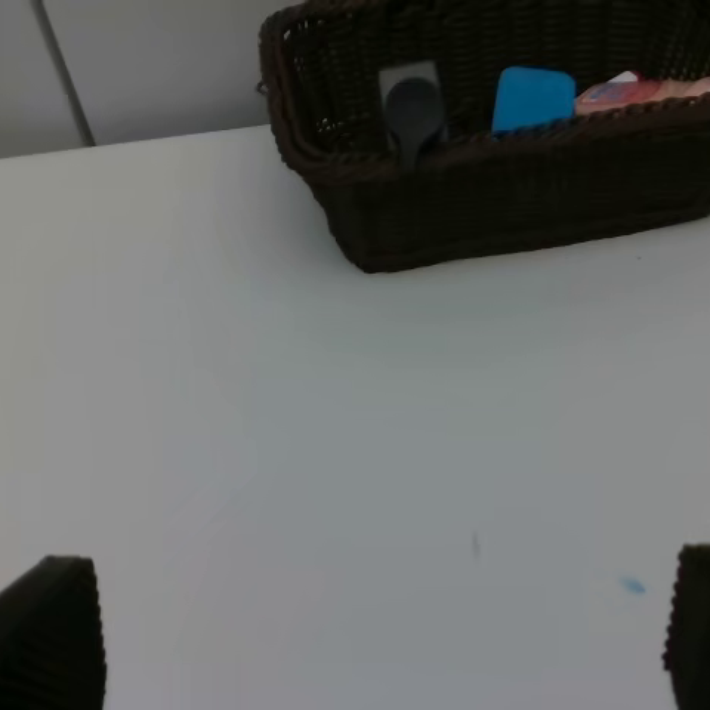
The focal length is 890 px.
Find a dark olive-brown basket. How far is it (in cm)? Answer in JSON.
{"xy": [645, 166], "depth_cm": 50.8}
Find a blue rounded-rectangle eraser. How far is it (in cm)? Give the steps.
Pixel: (534, 96)
Edges: (496, 100), (574, 100)
Size in the image = 574 − 496 = 78 px
Real size ≈ 5.0 cm
Depth = focal length × real size / size in the image = 890 × 5.0 / 78 = 57.1 cm
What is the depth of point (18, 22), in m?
0.644
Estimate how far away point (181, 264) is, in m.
0.579
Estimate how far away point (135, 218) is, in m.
0.613
